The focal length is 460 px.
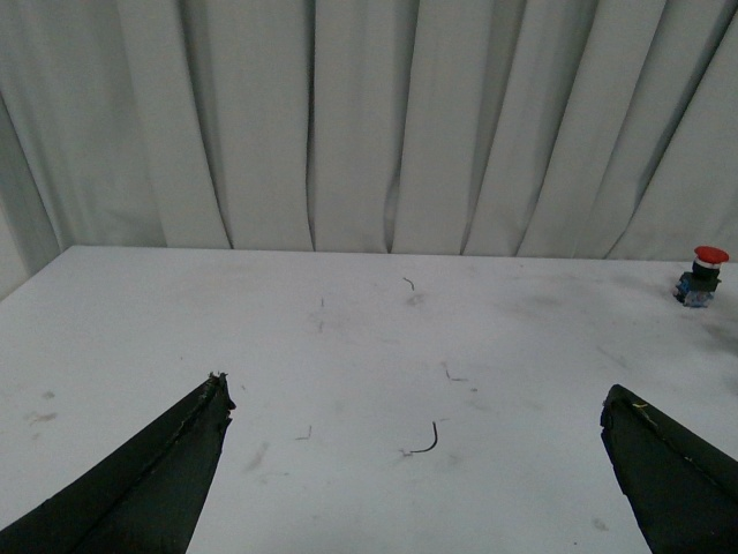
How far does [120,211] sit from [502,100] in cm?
54.2

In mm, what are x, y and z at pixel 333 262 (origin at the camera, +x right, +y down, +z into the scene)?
(-53, -30, 675)

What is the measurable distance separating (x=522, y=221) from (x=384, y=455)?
0.422 meters

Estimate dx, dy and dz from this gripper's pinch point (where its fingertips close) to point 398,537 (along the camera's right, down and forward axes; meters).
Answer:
(0.012, 0.160, 0.226)

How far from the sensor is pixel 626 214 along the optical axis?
65.4cm

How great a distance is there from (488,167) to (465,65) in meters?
0.135

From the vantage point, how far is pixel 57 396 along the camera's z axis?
43.3cm

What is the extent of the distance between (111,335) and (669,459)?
55.5 cm

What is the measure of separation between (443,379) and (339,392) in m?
0.108

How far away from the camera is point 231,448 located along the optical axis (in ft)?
1.274

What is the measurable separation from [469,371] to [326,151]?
1.080 ft

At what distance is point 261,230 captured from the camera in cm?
67.0

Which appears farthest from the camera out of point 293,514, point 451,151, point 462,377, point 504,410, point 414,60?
point 451,151

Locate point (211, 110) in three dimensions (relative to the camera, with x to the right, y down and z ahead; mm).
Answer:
(-198, -217, 573)

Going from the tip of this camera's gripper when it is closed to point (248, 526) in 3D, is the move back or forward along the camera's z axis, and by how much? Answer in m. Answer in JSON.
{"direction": "forward", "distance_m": 0.228}

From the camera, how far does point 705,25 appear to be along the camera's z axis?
51.3 cm

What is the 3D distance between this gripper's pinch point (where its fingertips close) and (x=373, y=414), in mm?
342

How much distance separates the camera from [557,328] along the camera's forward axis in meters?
0.558

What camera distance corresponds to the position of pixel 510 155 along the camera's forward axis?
1.974 ft

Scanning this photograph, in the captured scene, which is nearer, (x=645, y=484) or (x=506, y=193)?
(x=645, y=484)

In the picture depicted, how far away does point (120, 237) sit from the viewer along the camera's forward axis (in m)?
0.683

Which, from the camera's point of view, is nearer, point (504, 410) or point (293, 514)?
point (293, 514)

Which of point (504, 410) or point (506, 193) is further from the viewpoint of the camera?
point (506, 193)

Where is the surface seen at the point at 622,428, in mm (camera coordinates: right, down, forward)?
(51, 30, 93)

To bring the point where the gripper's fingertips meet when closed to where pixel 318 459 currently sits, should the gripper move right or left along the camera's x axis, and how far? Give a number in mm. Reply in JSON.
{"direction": "left", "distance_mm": 51}

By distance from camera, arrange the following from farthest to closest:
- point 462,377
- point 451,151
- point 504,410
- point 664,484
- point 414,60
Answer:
point 451,151, point 414,60, point 462,377, point 504,410, point 664,484

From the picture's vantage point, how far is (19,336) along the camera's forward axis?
50.7 centimetres
